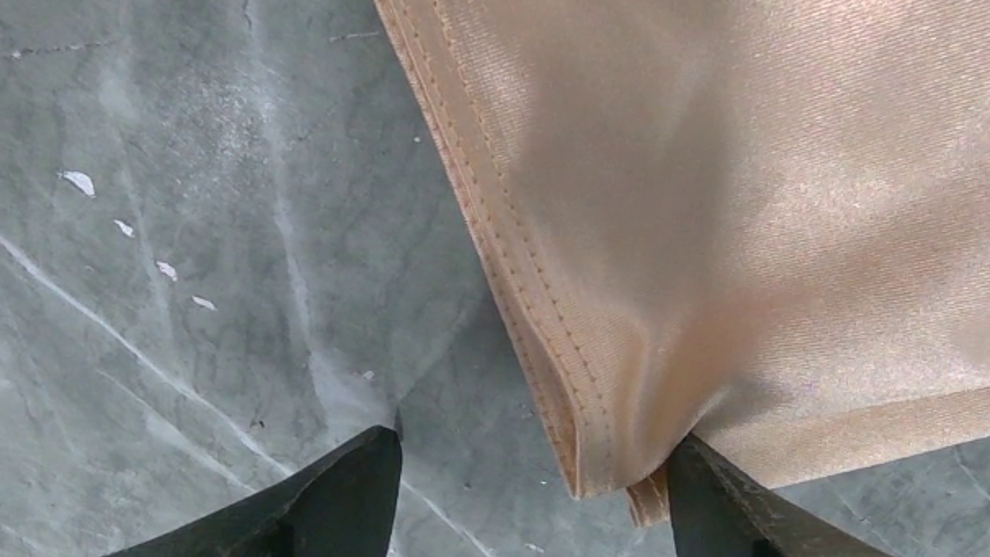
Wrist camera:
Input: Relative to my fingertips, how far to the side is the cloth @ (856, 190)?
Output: It's 5.7 cm right.
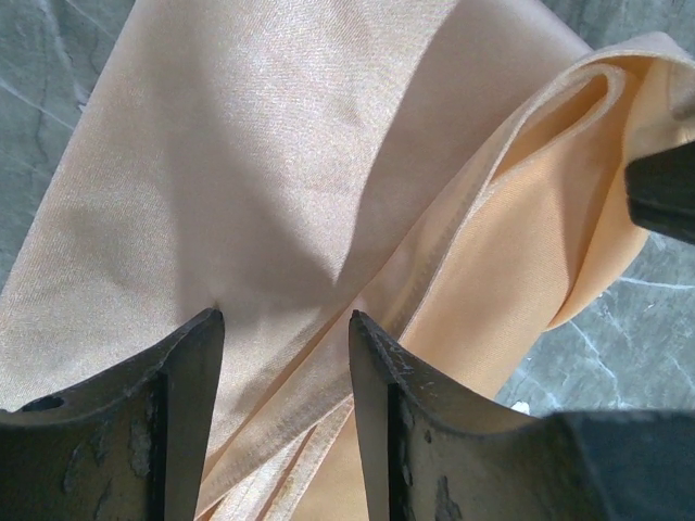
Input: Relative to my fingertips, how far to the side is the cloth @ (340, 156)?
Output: It's 1.7 cm right.
